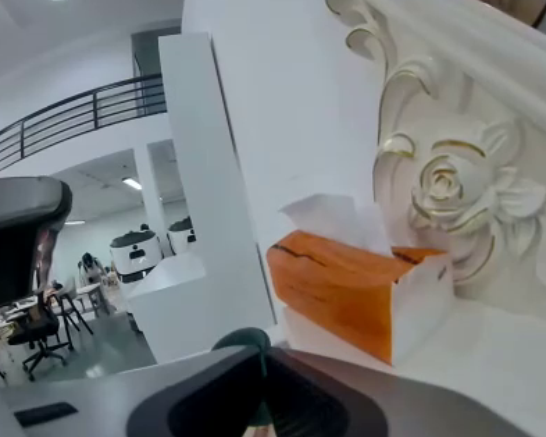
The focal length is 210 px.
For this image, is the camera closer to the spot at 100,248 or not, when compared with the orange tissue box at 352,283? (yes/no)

no

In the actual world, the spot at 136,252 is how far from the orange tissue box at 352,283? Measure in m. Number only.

2.302

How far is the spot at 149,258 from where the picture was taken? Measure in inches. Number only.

77.7

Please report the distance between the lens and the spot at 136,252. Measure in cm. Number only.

189.4

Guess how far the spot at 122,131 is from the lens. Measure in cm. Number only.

267.0

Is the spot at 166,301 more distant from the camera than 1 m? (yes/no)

no

